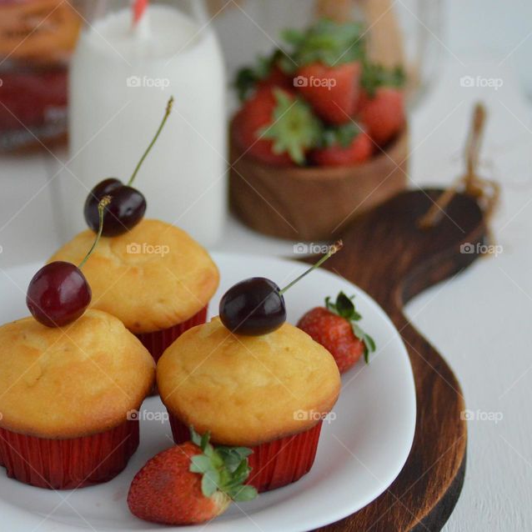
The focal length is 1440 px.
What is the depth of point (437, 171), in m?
0.817
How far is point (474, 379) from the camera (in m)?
0.654
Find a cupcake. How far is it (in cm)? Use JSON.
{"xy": [62, 398], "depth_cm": 54.5}
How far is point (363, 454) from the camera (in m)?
0.559
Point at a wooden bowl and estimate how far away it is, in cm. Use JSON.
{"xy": [311, 192], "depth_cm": 72.9}
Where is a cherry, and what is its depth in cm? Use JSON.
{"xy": [121, 197], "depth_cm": 59.3}
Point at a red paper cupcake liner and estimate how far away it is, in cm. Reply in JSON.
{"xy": [272, 456], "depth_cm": 55.1}
